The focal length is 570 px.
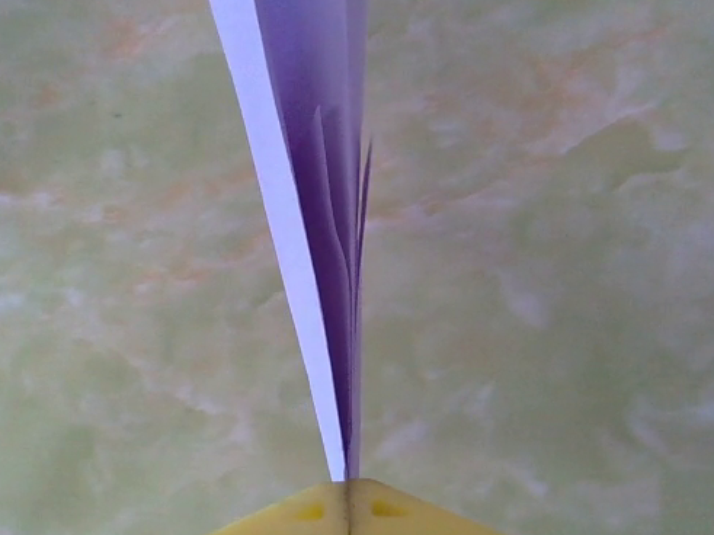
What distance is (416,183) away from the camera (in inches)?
9.79

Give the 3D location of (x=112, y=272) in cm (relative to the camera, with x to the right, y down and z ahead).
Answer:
(-11.0, 0.2, 25.1)

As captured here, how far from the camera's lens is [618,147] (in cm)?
24.4

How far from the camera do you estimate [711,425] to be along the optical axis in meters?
0.210

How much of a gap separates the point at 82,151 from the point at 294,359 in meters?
0.148

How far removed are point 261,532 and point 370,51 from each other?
24.1cm

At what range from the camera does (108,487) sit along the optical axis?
22.4cm

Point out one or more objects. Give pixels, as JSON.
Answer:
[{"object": "plane", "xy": [304, 156]}]

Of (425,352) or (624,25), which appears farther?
(624,25)

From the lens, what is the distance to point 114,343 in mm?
241

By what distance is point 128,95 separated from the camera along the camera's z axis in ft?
0.909

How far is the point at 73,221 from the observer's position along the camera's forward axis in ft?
0.853

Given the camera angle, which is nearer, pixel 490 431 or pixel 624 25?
pixel 490 431

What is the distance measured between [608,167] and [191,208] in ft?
0.598

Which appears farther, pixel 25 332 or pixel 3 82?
pixel 3 82

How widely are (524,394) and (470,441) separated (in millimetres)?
28

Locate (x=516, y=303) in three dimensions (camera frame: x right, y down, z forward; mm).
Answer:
(64, 14, 229)

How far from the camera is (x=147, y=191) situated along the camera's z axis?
0.855 ft
